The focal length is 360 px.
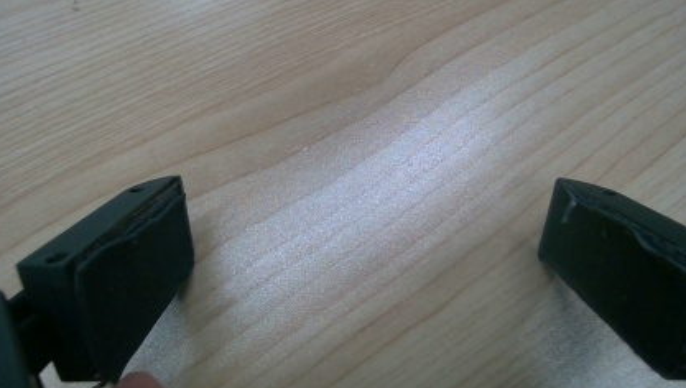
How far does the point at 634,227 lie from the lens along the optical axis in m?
0.064

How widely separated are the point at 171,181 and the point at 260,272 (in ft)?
0.113

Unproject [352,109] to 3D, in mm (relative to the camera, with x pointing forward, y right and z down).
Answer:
(119, 3, -28)

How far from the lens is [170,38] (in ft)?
0.418

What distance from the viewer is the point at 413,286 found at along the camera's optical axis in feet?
0.323

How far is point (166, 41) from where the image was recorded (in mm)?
127

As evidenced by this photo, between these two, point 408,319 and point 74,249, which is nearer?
point 74,249

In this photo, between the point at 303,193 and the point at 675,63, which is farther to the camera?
the point at 675,63

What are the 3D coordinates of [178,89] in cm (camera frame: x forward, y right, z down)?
(12.0, -5.5, -3.5)

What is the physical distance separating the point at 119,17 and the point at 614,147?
7.05 inches

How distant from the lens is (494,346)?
0.094 metres

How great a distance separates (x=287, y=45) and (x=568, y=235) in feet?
0.348

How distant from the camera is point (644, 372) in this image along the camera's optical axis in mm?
92

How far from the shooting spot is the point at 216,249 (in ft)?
0.330

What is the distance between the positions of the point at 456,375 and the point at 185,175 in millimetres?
95

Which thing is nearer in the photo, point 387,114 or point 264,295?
point 264,295

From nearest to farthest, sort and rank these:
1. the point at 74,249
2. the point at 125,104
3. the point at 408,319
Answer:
1. the point at 74,249
2. the point at 408,319
3. the point at 125,104

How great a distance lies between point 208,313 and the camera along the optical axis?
0.095 meters

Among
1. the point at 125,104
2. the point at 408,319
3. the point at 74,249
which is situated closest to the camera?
the point at 74,249

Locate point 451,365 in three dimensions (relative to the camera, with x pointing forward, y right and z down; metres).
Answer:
(0.092, 0.028, 0.044)

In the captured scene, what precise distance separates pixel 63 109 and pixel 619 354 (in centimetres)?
18.0

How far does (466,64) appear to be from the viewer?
127 mm

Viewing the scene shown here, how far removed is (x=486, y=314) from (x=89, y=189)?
0.120 m
